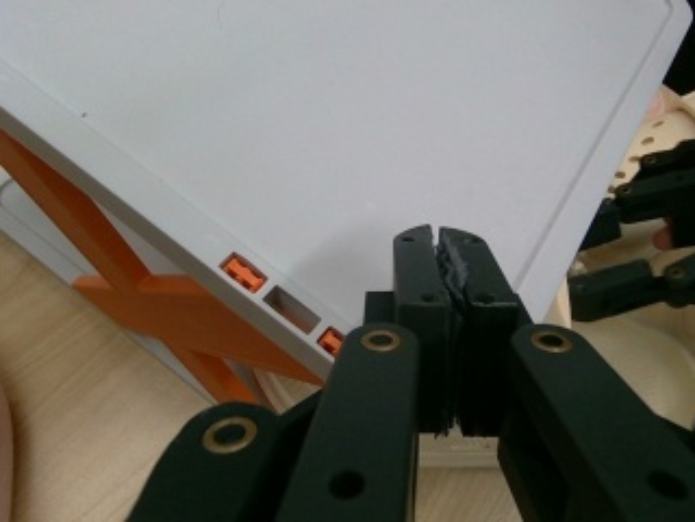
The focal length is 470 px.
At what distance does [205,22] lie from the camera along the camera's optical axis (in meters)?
0.139

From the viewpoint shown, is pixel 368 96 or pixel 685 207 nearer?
pixel 368 96

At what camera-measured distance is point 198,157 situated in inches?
4.65

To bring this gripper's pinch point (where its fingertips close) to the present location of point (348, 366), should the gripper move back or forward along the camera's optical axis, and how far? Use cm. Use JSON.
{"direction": "back", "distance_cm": 4.5}

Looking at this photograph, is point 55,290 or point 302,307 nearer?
point 302,307

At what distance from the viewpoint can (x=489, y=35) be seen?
0.163 meters

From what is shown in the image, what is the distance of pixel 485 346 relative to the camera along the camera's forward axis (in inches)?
2.99

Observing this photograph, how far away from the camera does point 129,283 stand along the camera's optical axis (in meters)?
0.163

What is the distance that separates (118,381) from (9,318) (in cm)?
6.5

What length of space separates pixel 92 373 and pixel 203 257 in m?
0.186

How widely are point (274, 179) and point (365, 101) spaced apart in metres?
0.039

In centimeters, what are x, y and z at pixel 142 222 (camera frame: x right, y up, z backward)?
(-4.5, 0.8, -10.9)

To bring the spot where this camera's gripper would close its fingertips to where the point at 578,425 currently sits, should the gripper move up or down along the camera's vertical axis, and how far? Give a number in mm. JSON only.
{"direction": "down", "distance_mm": 17}

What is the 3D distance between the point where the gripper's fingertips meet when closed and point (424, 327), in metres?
0.037

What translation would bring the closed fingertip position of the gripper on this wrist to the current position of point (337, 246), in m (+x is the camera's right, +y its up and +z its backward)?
(-0.022, 0.005, -0.004)

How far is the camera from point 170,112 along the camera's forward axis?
0.123 metres

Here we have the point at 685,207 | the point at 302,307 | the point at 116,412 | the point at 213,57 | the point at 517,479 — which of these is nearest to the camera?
the point at 517,479

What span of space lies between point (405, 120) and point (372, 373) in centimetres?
9.3

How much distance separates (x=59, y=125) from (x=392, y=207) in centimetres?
8.0

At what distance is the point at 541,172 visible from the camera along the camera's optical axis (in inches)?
5.41

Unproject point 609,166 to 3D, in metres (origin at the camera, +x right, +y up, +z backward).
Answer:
(0.083, 0.030, -0.142)

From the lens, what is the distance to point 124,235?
15.3 cm

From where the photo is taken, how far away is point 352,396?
60 mm

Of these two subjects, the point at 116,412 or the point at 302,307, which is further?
the point at 116,412

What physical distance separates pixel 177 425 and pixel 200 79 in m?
0.182

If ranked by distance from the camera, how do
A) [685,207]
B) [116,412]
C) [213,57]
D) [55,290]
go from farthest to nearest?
1. [55,290]
2. [116,412]
3. [685,207]
4. [213,57]

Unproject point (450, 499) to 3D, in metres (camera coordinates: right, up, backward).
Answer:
(0.056, -0.128, -0.249)
